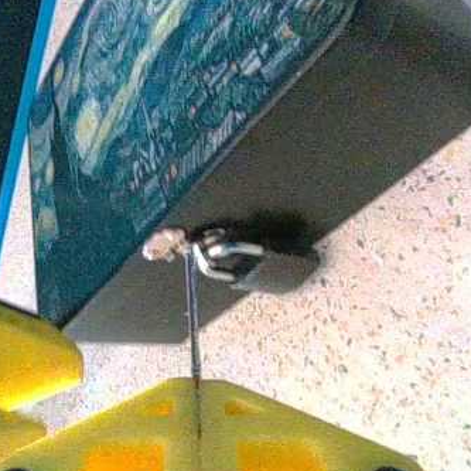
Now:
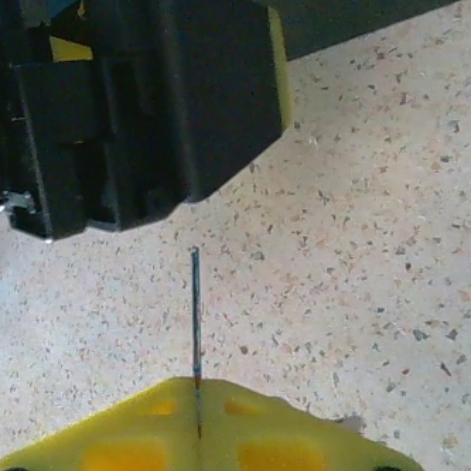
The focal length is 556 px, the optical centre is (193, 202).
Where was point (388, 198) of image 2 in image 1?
[458, 317]
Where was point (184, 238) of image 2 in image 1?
[268, 348]
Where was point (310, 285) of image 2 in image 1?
[395, 398]
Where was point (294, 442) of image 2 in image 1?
on the gripper
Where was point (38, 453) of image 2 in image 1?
on the gripper
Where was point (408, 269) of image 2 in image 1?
out of view
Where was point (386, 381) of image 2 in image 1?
out of view
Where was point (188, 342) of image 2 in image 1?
hidden
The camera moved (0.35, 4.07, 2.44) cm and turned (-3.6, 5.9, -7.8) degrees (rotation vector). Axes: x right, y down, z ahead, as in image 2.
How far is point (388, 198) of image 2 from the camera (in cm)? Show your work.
In image 1: (458, 317)
Lens distortion: small
Corrected for the turn = (458, 317) rotated by (3.6, -5.9, 7.8) degrees = (374, 306)
Parallax in y = 306 - 198 = 108 px
Pixels from centre = 306 - 202 = 104 px
Depth = (focal length * move down - pixels from centre * move ahead) / parallax = (556 * 4.07 - 104 * 2.44) / 108 = (2262.92 - 253.76) / 108 = 2009.16 / 108 = 18.6 cm
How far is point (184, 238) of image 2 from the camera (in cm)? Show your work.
In image 1: (268, 348)
Lens distortion: small
Corrected for the turn = (268, 348) rotated by (3.6, -5.9, 7.8) degrees = (192, 315)
Parallax in y = 315 - 238 = 77 px
Pixels from centre = 315 - 202 = 113 px
Depth = (focal length * move down - pixels from centre * move ahead) / parallax = (556 * 4.07 - 113 * 2.44) / 77 = (2262.92 - 275.72) / 77 = 1987.2 / 77 = 25.8 cm
